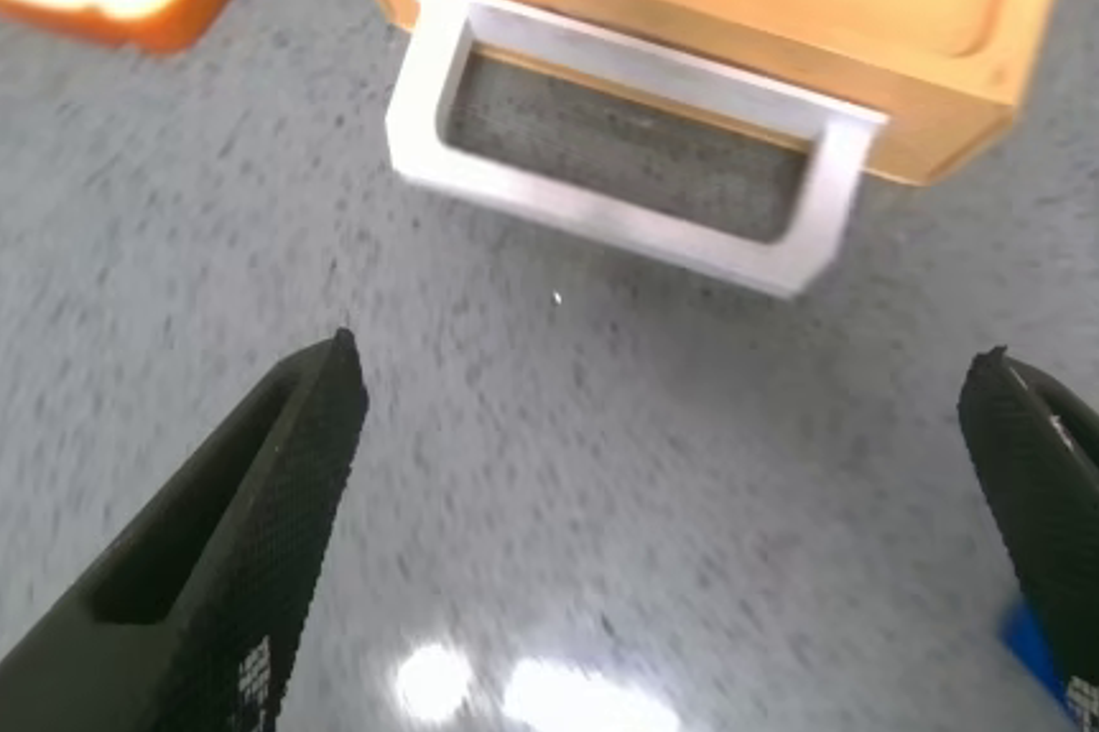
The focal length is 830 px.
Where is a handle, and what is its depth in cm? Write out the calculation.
Position in the image: (465, 19)
Edges: (400, 72), (848, 210)
Span in the image = √((848 − 400)² + (210 − 72)²) = 469 px
Actual span ≈ 14.5 cm
Distance = focal length × actual span ÷ span in the image = 830 × 14.5 ÷ 469 = 25.7 cm
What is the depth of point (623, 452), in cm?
29.6
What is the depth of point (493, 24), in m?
0.259
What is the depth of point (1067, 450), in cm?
9.7
